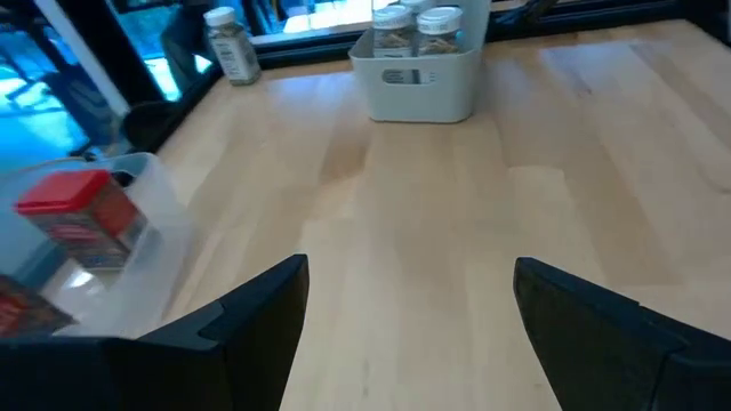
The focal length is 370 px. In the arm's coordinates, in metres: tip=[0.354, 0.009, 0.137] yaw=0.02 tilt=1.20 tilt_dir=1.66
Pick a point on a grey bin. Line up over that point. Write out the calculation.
Grey bin: at (438, 101)
Where the gripper would land: below the image
Offset right in the image ≈ 0.047 m
Offset up in the image ≈ 0.307 m
Image right, in the arm's axes = (cos(yaw), sin(yaw)) = (cos(0.02), sin(0.02)) = (1.000, 0.020)
Image up, in the arm's axes = (-sin(yaw), cos(yaw)) = (-0.020, 1.000)
Move = offset right × image right + offset up × image up = 0.047 × (1.000, 0.020) + 0.307 × (-0.020, 1.000) = (0.041, 0.308) m
New position = tip + move = (0.354, 0.009) + (0.041, 0.308) = (0.395, 0.317) m
Distance to move = √(0.041² + 0.308²) = 0.311 m
Lined up already (within 0.02 m)? 0.311 ≥ 0.02, so no
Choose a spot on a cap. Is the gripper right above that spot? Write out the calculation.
Cap: at (440, 21)
Where the gripper would land: below the image
Offset right in the image ≈ 0.054 m
Offset up in the image ≈ 0.313 m
Image right, in the arm's axes = (cos(yaw), sin(yaw)) = (cos(0.02), sin(0.02)) = (1.000, 0.020)
Image up, in the arm's axes = (-sin(yaw), cos(yaw)) = (-0.020, 1.000)
Move = offset right × image right + offset up × image up = 0.054 × (1.000, 0.020) + 0.313 × (-0.020, 1.000) = (0.048, 0.314) m
New position = tip + move = (0.354, 0.009) + (0.048, 0.314) = (0.402, 0.323) m
Distance to move = √(0.048² + 0.314²) = 0.318 m
Lined up (within 0.02 m)? 0.318 ≥ 0.02, so no
